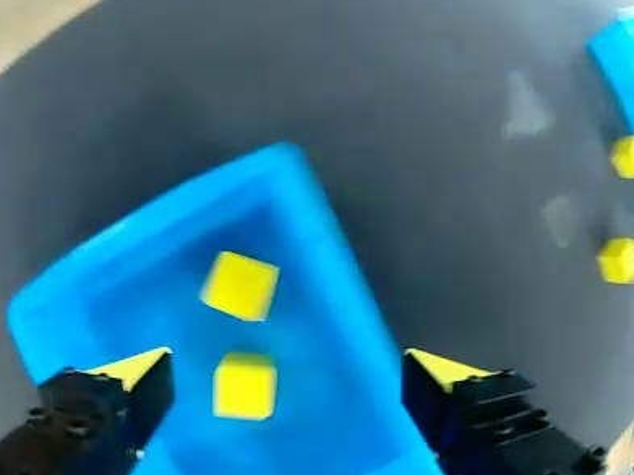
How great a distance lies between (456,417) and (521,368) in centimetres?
20.8

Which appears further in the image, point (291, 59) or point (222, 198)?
point (291, 59)

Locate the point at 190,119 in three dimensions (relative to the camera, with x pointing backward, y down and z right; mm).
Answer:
(-204, -78, -82)

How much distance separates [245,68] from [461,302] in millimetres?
220

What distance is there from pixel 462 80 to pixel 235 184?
0.202 metres

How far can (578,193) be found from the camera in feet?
0.798

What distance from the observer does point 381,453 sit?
20.9 centimetres

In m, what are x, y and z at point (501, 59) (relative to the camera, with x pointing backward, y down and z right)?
(-0.239, -0.153, 0.166)

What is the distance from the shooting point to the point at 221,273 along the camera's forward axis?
18.8 centimetres

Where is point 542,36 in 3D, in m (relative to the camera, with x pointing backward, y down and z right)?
(-0.249, -0.202, 0.239)

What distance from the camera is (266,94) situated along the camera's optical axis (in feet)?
0.693

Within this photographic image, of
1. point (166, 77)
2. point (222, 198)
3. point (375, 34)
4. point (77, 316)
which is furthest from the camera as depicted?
point (375, 34)

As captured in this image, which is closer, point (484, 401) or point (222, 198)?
point (484, 401)

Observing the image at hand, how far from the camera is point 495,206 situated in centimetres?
23.0

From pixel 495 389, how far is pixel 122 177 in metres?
0.229

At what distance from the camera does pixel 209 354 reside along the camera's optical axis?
19.9cm

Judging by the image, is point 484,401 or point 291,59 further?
point 291,59

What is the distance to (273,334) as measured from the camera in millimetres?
204

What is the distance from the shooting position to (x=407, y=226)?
0.220m

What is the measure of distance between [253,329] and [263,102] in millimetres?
146

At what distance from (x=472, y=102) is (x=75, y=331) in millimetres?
328

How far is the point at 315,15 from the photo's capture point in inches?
8.59

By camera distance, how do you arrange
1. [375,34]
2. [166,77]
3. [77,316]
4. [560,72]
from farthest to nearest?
[560,72]
[375,34]
[166,77]
[77,316]
